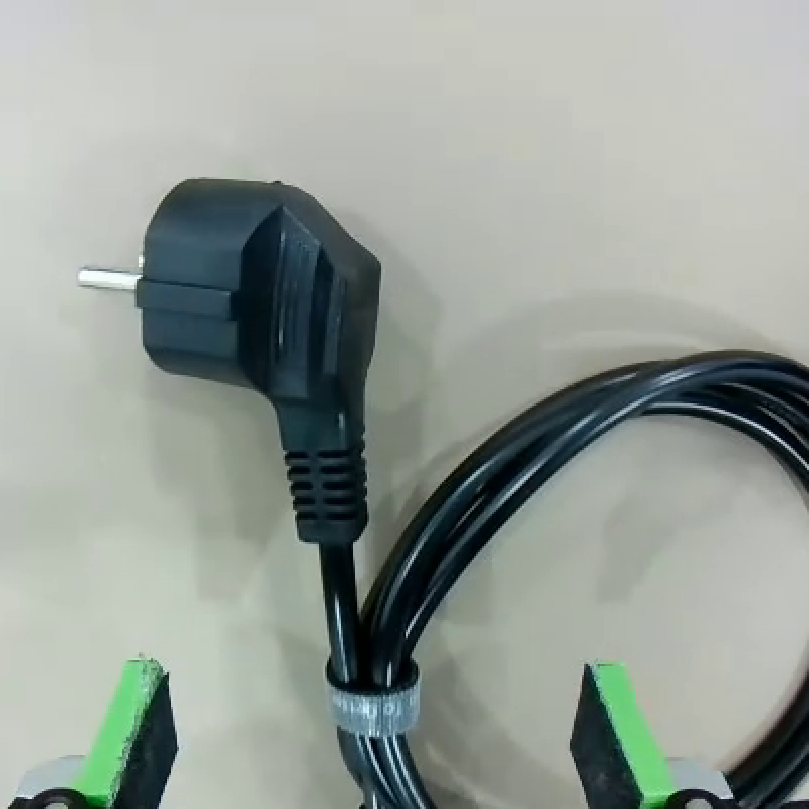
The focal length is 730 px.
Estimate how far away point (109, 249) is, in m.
0.141
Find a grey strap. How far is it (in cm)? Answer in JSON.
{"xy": [368, 703], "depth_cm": 14.7}
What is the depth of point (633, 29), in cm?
12.3
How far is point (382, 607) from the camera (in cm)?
15.0
